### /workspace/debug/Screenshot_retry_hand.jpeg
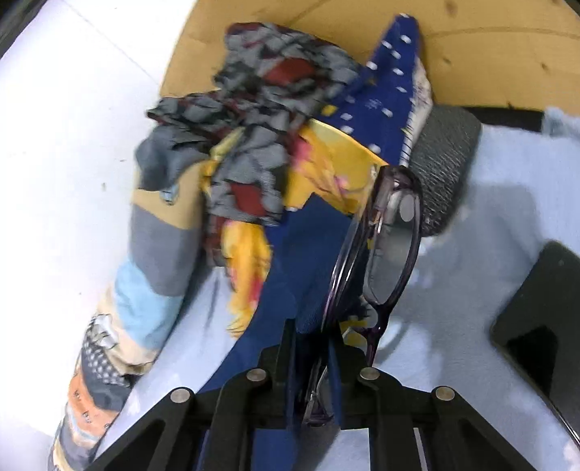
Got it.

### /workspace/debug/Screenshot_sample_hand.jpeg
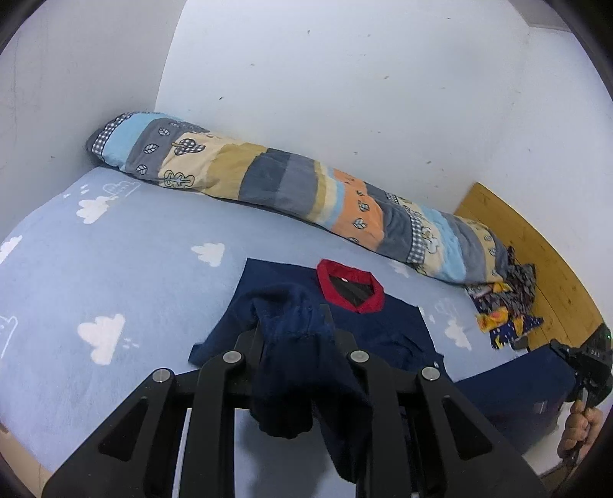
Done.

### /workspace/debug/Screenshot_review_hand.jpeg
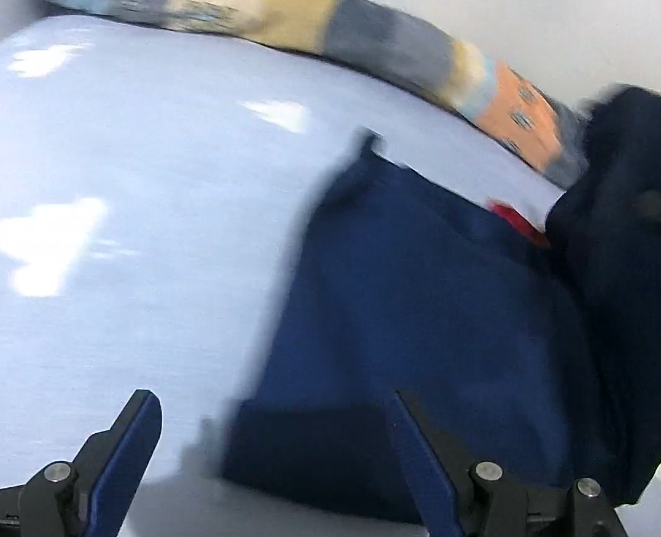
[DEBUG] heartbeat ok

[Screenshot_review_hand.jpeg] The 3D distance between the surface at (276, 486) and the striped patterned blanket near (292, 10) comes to 64 centimetres.
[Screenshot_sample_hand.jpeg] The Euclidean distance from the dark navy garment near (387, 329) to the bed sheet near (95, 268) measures 59 centimetres.
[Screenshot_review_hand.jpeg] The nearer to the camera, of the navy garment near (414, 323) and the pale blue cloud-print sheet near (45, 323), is the pale blue cloud-print sheet.
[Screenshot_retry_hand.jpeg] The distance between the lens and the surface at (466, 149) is 16 centimetres.
